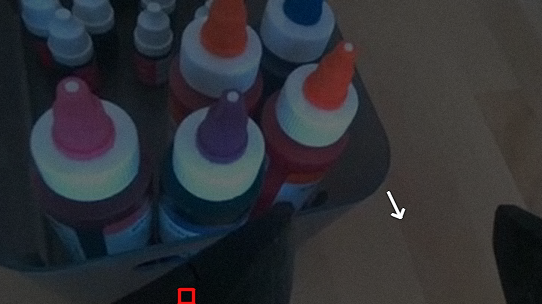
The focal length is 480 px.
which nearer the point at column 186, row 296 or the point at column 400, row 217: point at column 186, row 296
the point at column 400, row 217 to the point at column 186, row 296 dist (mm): 216
